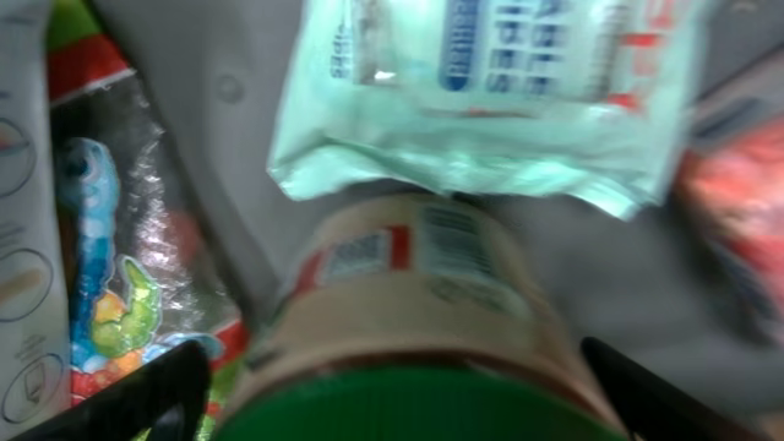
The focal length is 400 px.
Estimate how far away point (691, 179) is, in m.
0.082
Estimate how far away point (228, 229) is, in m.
0.109
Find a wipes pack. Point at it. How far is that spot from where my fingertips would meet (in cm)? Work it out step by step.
Where the fingertips would meet: at (388, 362), depth ≈ 9.5 cm
Wipes pack: at (512, 97), depth ≈ 6.2 cm
Ahead = object depth − fingertip depth = 6.2 − 9.5 = -3.3 cm
Right of the fingertips ≈ 2.0 cm
Down from the fingertips ≈ -5.3 cm
Total distance = √(ahead² + right² + down²) = √((-3.3)² + 2.0² + (-5.3)²) = 6.6 cm
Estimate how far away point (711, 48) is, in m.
0.085
